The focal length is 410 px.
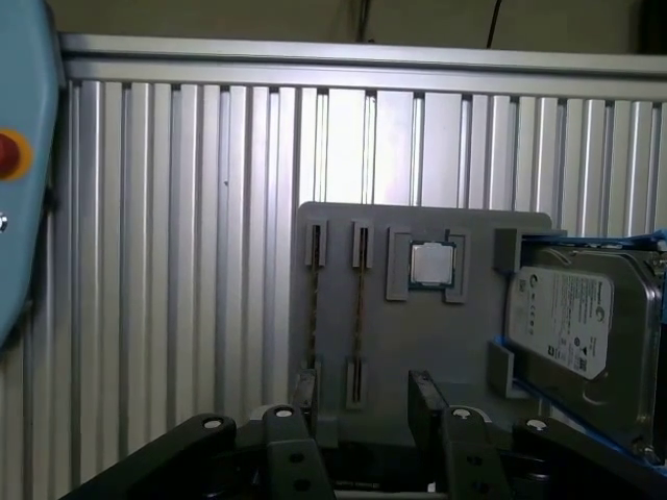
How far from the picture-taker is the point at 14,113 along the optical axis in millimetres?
295

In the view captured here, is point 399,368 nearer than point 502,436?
No

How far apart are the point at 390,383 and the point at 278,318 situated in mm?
106

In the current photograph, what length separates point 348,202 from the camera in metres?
0.33

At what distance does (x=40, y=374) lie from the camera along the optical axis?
33.9cm

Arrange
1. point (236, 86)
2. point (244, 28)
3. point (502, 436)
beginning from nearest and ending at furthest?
point (502, 436) → point (236, 86) → point (244, 28)

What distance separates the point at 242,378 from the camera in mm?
341

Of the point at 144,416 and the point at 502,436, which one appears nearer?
the point at 502,436

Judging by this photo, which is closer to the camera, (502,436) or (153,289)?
(502,436)

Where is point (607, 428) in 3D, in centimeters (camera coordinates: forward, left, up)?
(21.4, -14.4, -9.2)

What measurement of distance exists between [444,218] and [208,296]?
0.663 ft

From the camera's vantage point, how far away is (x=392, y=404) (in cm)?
33.8

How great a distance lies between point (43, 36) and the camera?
295mm

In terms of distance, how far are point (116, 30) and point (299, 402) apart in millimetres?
368

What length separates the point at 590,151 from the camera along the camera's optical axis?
0.34 m

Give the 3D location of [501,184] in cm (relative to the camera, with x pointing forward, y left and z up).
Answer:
(33.8, -13.8, 5.7)

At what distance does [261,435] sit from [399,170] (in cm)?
26.9

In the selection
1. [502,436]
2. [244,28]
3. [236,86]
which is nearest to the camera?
[502,436]

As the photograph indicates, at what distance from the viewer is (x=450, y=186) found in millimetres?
337

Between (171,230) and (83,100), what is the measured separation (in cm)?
12.8

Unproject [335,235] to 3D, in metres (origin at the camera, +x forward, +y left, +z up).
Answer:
(0.330, -0.001, 0.015)

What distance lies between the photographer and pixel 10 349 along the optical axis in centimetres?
33.7

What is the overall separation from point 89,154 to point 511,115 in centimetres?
34.8
